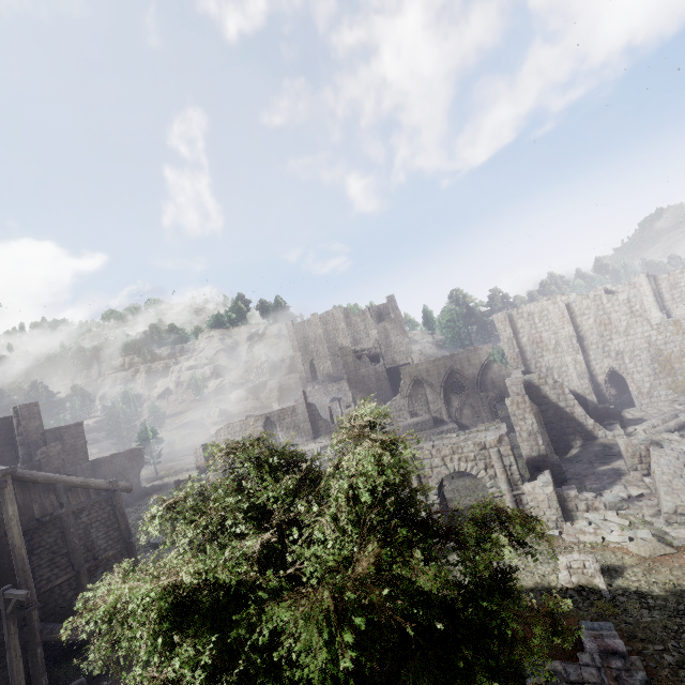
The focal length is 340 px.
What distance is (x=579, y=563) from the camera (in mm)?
12859

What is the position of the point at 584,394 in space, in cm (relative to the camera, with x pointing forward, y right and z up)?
(3162, 2238, -479)

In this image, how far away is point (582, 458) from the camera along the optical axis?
75.0ft

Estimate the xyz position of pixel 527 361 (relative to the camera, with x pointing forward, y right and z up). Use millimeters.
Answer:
(34781, 18749, -1902)

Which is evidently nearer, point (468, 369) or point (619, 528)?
point (619, 528)

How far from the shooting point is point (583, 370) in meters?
32.0

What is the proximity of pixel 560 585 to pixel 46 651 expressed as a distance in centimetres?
2170

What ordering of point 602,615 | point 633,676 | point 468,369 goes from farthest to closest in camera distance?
point 468,369 > point 602,615 > point 633,676

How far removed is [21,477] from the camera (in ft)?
52.7

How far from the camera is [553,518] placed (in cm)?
1645

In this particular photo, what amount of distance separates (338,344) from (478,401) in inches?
1163

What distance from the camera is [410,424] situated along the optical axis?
116ft

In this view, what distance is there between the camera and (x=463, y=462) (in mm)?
18406

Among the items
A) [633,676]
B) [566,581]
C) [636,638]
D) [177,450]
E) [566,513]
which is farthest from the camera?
[177,450]

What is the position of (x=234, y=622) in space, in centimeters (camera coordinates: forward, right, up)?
(518, -163, -424)

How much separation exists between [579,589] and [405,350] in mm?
47056

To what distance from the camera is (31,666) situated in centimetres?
1309

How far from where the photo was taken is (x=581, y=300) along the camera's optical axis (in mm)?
32469

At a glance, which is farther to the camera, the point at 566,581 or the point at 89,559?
the point at 89,559

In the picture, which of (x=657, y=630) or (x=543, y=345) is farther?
(x=543, y=345)

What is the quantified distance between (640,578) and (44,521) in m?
25.1

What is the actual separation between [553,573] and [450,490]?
11796 mm

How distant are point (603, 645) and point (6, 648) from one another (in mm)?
18740
